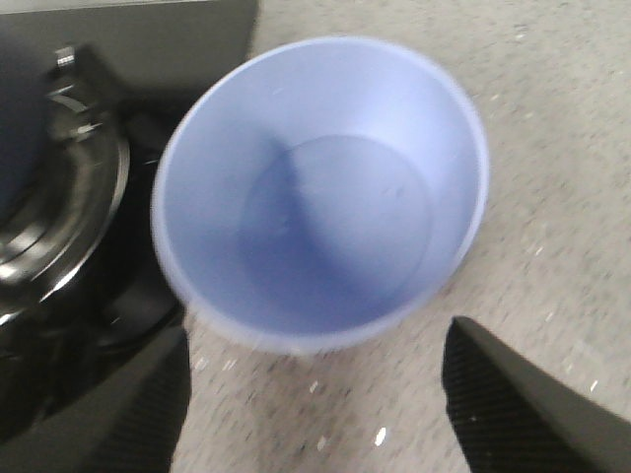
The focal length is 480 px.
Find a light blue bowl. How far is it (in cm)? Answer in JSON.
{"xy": [322, 179], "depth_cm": 27.3}
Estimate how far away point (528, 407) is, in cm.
7.6
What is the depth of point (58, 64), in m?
0.289
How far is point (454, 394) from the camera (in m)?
0.110
